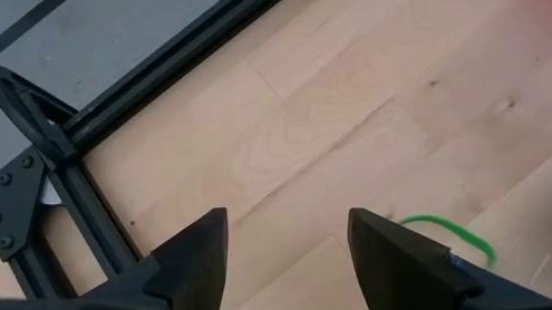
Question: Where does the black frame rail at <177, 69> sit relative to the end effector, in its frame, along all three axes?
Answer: 7.1 centimetres left, 3.2 centimetres up, 18.6 centimetres forward

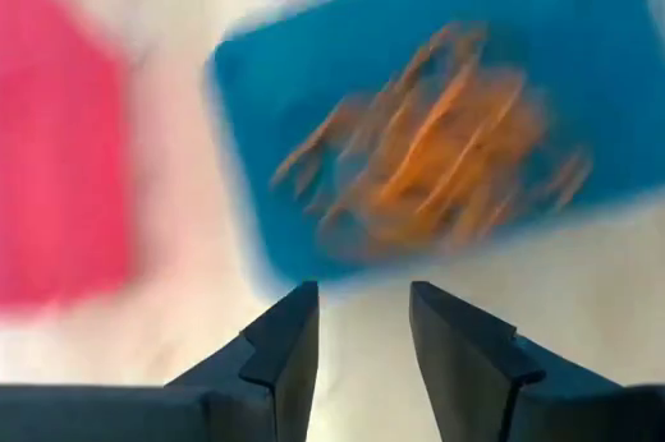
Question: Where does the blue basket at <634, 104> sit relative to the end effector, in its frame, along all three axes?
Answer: 12.7 centimetres right, 4.7 centimetres up, 9.9 centimetres forward

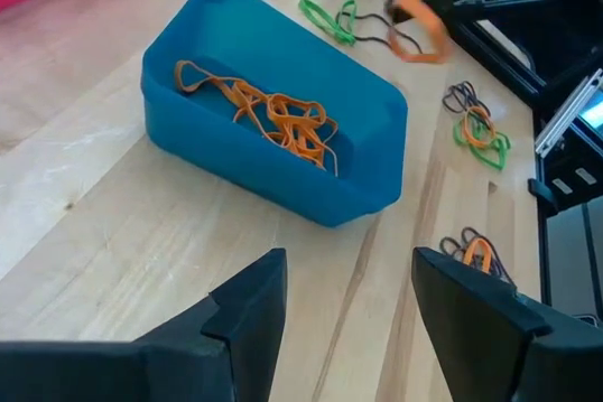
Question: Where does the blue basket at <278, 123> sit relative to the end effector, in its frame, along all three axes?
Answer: 4.0 centimetres left, 1.7 centimetres up, 20.4 centimetres forward

